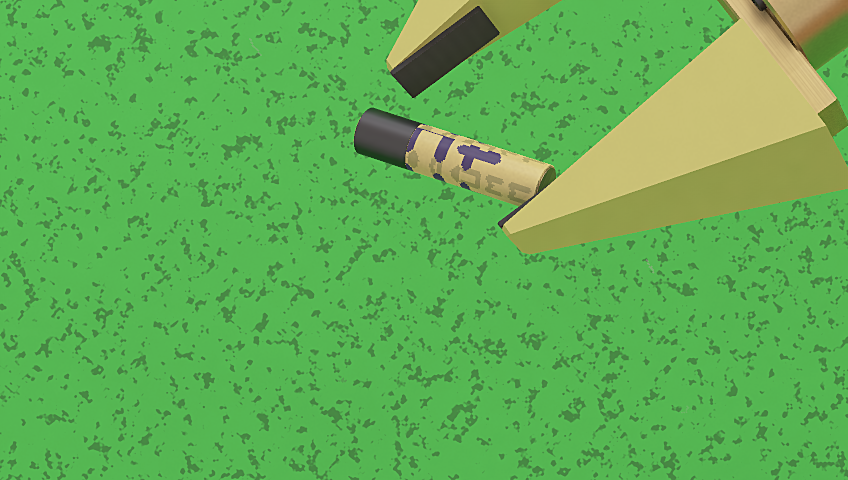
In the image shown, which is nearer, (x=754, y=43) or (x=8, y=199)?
(x=754, y=43)

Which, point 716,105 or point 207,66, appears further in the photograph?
point 207,66

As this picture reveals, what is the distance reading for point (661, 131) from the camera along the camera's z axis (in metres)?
0.598

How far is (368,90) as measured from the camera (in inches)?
32.85

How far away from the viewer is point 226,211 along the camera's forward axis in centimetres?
83.0

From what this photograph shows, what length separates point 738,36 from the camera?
594 millimetres

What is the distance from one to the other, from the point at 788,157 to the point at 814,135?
0.011 m

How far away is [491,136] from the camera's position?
833mm

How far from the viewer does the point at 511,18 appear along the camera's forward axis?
2.101 feet

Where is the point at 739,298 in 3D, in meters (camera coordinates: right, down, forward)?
(0.089, 0.017, 0.827)

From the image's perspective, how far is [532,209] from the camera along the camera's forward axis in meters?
0.609

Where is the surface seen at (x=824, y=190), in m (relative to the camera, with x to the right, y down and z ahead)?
(0.085, -0.010, 0.619)

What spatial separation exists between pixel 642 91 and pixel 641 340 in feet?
0.234

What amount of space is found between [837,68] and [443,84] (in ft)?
0.369

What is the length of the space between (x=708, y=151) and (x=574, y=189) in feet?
0.099

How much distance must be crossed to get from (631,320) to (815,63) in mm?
224

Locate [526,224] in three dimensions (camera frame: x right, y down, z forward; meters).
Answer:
(0.021, -0.003, 0.609)

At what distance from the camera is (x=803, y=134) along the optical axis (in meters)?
0.585

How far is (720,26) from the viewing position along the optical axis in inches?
32.94

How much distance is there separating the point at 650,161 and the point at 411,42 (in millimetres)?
63
